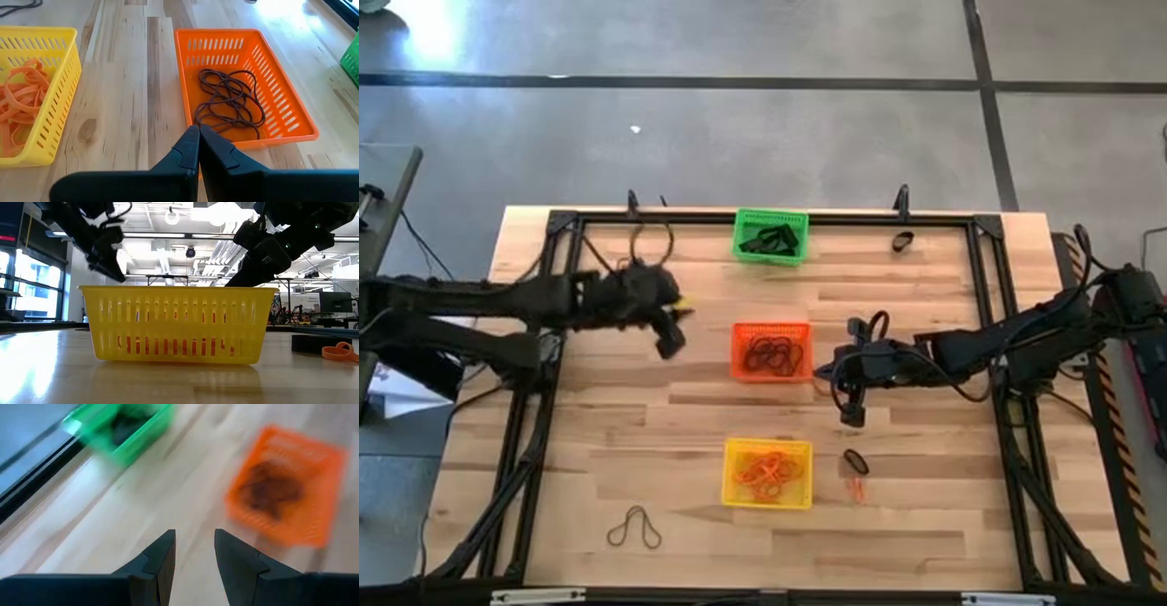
Which way to the orange basket at pixel (286, 488) from the tool tip, left or right?
=> right
What's the distance to the orange basket at pixel (286, 488) from the camera position in millimetres? Just the number.
=> 277
